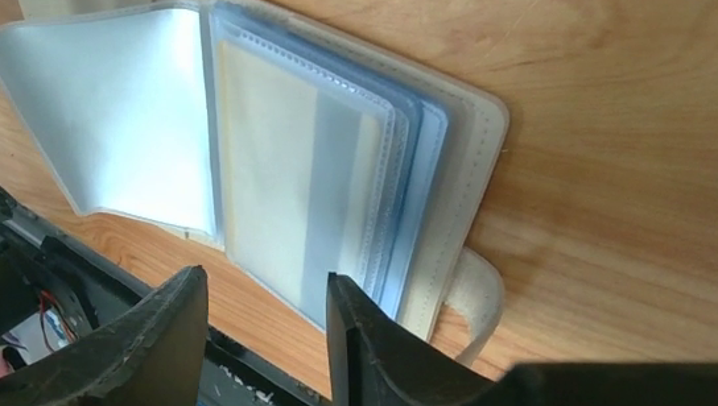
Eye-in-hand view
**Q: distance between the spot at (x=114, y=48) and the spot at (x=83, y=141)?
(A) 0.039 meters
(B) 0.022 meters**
(A)

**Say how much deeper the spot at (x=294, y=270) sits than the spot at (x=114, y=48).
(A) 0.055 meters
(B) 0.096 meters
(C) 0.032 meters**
(C)

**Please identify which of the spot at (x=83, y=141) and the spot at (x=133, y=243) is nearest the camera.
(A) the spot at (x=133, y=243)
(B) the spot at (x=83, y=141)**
(B)

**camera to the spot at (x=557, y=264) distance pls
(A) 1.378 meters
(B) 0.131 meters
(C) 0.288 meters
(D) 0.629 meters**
(B)

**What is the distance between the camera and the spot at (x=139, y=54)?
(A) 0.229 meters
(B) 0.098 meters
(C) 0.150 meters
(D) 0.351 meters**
(C)

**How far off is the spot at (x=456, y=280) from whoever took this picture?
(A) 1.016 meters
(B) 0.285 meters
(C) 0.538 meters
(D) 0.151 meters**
(D)

